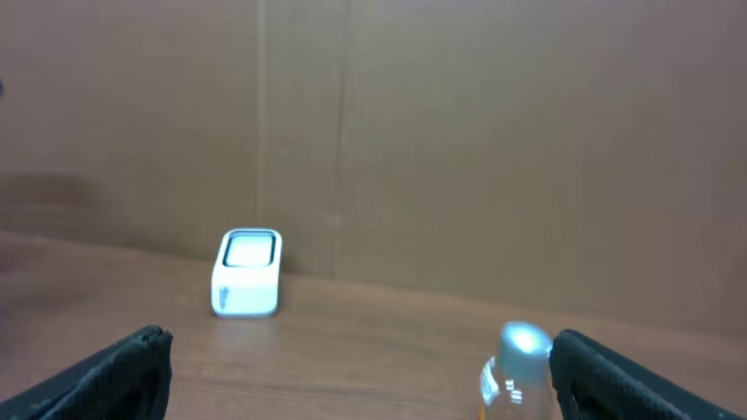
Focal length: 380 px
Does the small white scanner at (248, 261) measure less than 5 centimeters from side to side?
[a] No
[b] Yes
a

